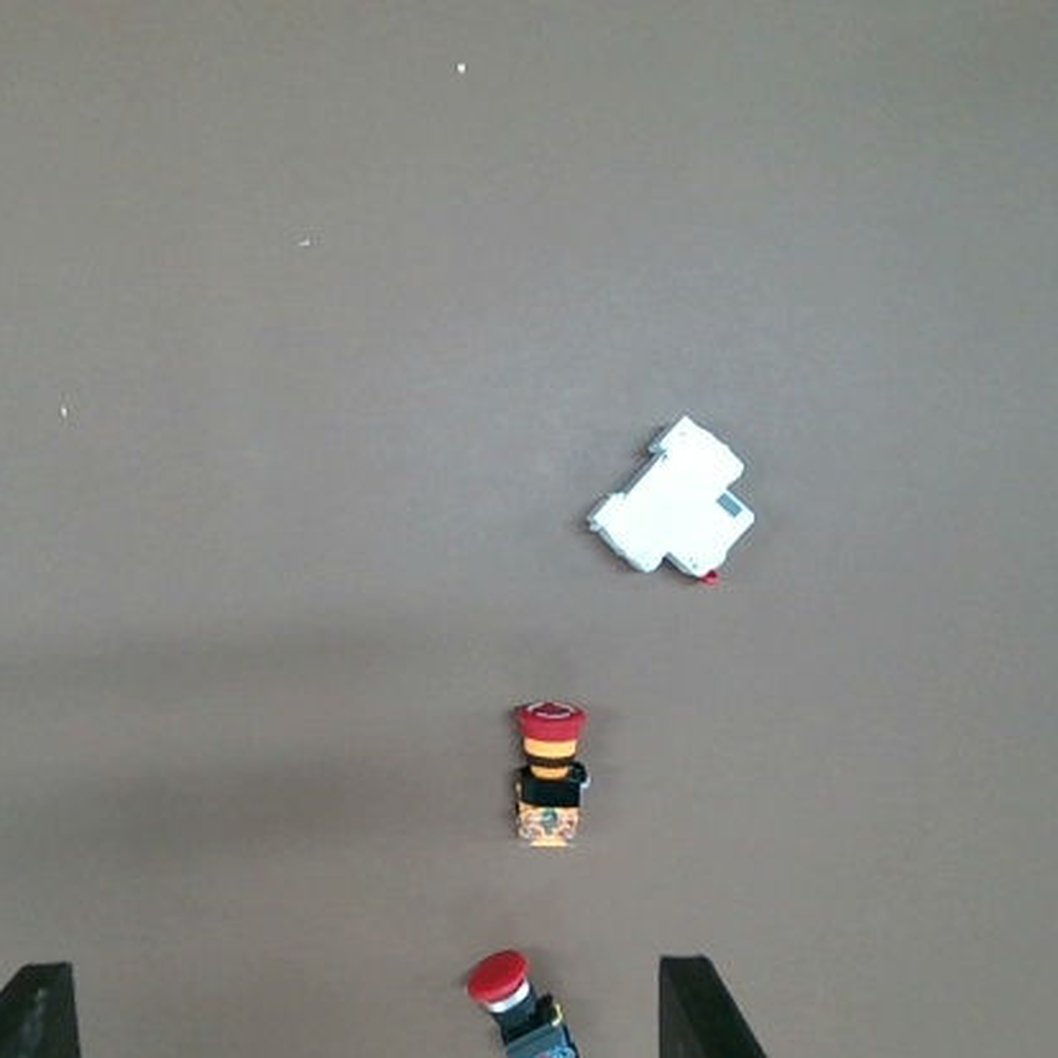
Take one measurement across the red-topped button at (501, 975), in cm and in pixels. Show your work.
Physical span ≈ 3.9 cm
Endpoints: (468, 992), (528, 963)
Span in the image = √((528 - 468)² + (992 - 963)²) = 67 px
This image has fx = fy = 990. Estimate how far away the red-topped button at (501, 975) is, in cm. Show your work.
Distance from the camera = focal length × physical span / span in the image = 990 × 3.9 / 67 = 57.6 cm
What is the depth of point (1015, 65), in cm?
53.6
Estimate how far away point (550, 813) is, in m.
0.555
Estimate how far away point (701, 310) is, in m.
0.553
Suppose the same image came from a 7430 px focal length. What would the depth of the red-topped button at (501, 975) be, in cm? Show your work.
Distance from the camera = focal length × physical span / span in the image = 7430 × 3.9 / 67 = 432.5 cm
